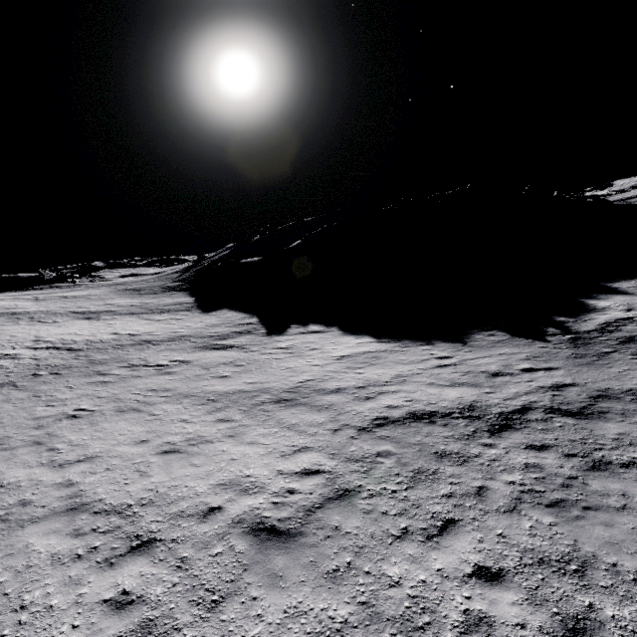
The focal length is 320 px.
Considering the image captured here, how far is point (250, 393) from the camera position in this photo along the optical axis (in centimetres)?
1280

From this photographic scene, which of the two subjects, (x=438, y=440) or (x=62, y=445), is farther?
(x=62, y=445)

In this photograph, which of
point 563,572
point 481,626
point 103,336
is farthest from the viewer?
point 103,336

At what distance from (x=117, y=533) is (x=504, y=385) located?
12.1 m

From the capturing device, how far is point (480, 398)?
1088cm

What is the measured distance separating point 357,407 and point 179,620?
7366 millimetres

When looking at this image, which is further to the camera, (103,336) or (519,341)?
(103,336)

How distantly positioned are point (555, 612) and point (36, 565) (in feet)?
27.9

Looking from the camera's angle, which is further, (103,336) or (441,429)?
(103,336)

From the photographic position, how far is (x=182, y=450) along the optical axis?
9094mm

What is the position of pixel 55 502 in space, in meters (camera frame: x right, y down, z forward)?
(-5.91, 4.12, 7.14)

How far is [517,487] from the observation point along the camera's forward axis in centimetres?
696

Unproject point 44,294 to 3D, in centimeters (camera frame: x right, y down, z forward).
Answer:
(-5343, -475, 6206)

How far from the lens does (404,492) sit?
283 inches

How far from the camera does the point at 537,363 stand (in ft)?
42.2

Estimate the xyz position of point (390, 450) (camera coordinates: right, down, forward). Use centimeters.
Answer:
(196, 358, 864)

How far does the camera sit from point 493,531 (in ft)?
19.7

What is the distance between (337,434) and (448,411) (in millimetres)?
3699

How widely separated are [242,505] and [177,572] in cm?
169

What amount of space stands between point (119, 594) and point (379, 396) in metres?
8.72

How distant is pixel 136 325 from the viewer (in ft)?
89.9

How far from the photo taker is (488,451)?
27.0ft

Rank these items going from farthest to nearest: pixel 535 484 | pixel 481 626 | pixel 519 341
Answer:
pixel 519 341, pixel 535 484, pixel 481 626
